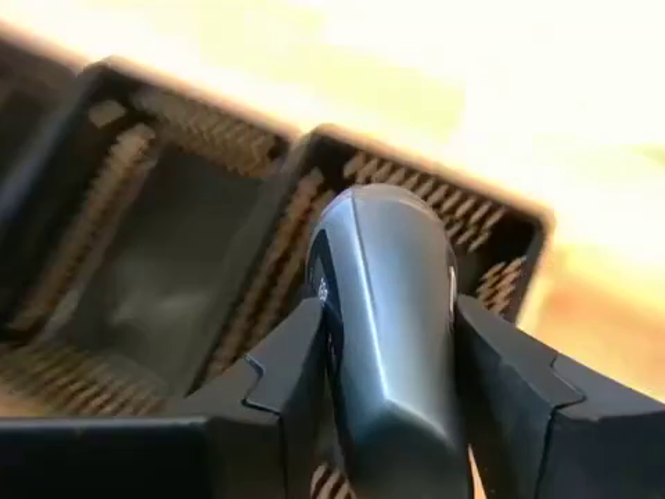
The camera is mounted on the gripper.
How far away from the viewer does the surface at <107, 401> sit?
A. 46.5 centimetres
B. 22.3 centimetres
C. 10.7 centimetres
B
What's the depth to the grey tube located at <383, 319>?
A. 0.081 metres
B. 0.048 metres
A
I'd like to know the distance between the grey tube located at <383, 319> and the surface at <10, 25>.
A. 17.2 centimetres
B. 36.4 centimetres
B
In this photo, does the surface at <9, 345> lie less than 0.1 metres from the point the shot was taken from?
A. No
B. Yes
A
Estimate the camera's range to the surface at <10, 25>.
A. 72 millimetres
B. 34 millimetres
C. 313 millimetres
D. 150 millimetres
C
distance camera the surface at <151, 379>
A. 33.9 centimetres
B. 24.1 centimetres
B
